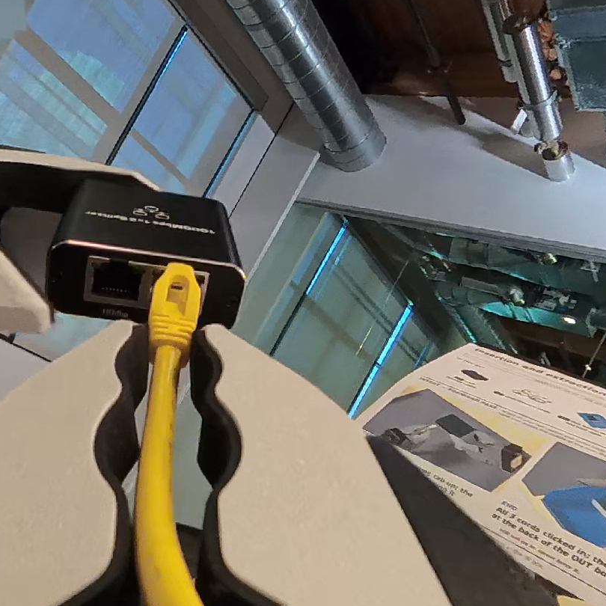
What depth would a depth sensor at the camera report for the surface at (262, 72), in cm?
Approximately 394.3 cm.

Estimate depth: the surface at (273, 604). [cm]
Approximately 6.6 cm.

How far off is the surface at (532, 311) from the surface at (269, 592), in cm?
Approximately 500.3 cm.

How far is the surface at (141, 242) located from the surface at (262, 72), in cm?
Approximately 404.2 cm.

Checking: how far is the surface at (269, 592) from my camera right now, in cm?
Approximately 6.8 cm.

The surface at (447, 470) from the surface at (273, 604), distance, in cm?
Approximately 48.5 cm.

